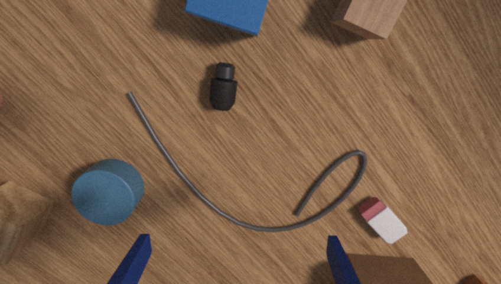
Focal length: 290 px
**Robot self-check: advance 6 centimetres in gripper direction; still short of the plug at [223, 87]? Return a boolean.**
true

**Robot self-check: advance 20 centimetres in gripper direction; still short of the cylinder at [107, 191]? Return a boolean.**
false

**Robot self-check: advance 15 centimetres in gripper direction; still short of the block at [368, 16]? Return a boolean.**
false

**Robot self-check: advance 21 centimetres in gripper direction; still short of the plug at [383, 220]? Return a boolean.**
false

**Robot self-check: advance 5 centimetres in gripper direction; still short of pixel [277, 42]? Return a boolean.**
true

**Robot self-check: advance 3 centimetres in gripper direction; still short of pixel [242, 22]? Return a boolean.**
true

